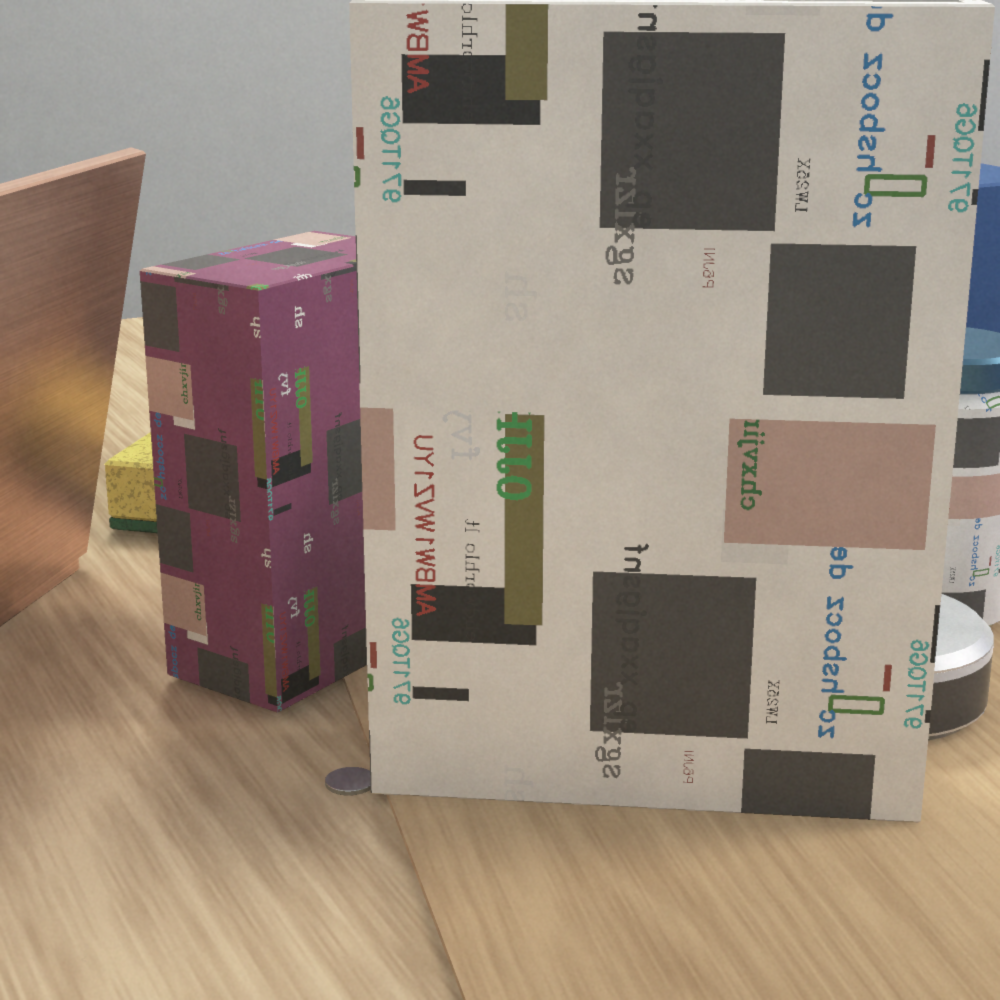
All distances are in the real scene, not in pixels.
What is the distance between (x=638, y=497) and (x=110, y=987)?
22.4 cm

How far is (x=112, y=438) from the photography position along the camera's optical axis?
1.032 meters

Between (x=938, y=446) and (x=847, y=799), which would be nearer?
(x=938, y=446)

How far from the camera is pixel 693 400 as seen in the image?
1.815ft

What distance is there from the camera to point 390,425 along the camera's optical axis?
56.7 cm

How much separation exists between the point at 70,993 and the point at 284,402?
0.232 m

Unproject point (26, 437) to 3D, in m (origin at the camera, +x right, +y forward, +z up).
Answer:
(-0.201, 0.727, 0.026)

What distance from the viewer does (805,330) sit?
1.778ft

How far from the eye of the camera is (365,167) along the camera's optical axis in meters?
0.540

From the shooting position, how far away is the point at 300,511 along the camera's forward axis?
2.171 ft

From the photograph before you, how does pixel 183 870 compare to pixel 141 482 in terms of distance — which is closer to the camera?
pixel 183 870

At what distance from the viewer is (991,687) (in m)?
0.697

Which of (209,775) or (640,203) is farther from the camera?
(209,775)

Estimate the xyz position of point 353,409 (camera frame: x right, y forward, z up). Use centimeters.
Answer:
(-5.8, 67.6, 3.6)

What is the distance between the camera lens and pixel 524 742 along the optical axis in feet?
1.967

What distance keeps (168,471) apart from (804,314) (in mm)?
266

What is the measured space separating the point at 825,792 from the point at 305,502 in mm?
224
